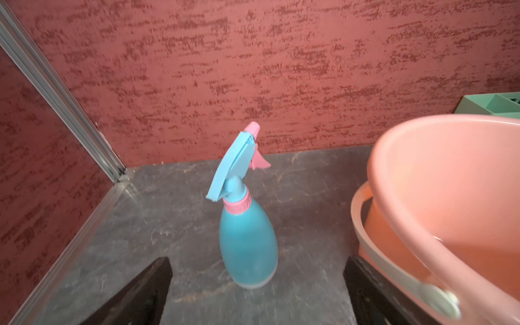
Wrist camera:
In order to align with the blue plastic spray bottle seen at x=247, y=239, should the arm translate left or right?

left

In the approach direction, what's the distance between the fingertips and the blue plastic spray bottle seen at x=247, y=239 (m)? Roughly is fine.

0.09

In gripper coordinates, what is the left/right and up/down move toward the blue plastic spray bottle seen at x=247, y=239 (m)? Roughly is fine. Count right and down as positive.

(-0.01, 0.08)

